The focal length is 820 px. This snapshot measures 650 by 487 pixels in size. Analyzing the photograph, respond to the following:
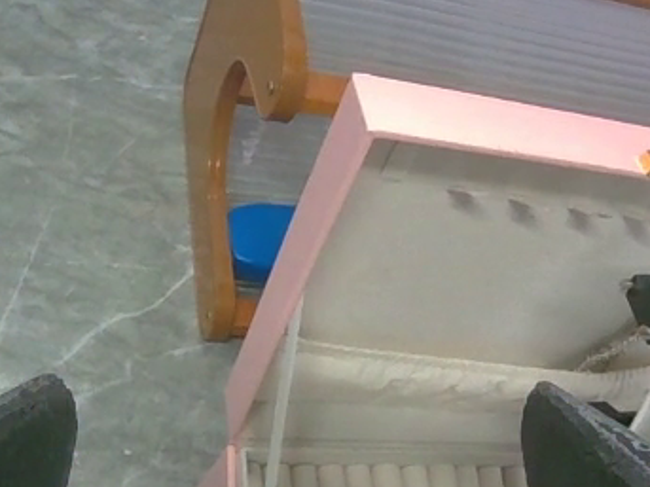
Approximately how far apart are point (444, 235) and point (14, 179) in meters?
0.279

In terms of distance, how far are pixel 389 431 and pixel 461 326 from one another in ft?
0.209

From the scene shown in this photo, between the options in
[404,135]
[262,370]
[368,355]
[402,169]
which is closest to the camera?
[404,135]

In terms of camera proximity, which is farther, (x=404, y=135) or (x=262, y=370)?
(x=262, y=370)

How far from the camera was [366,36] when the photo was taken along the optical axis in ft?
1.363

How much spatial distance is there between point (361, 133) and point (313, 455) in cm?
17.7

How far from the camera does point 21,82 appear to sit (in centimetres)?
50.6

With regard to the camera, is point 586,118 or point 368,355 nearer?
point 586,118

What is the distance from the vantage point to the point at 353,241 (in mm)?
295

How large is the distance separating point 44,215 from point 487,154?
0.297 m

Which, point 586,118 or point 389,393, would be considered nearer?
point 586,118

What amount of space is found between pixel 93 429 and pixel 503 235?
0.230m

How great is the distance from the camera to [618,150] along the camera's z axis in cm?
26.7

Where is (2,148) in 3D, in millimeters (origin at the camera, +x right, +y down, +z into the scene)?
(-186, -54, 477)

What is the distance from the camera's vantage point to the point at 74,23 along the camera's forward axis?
54.7cm

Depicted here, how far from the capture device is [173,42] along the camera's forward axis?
1.863 feet

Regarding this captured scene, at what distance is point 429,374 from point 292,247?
9.9 centimetres

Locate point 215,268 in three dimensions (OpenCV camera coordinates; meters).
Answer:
(-0.059, 0.014, 0.446)

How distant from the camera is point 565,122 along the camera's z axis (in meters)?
0.268

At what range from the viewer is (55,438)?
137mm

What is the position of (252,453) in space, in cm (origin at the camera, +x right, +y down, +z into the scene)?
(-3.0, 9.0, 34.4)

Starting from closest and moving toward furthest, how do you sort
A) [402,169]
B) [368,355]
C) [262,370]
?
1. [402,169]
2. [262,370]
3. [368,355]

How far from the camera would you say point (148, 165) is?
505mm
